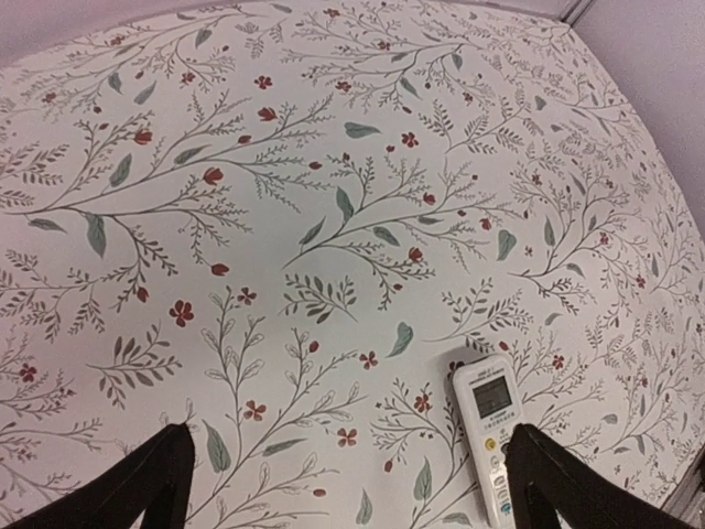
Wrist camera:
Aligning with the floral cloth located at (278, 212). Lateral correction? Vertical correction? left by 53 mm and up by 4 mm
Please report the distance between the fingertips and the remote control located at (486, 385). 177 mm
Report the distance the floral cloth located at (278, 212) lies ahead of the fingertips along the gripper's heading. 197 mm
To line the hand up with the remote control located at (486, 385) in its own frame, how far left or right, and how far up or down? right by 94 mm and down by 93 mm
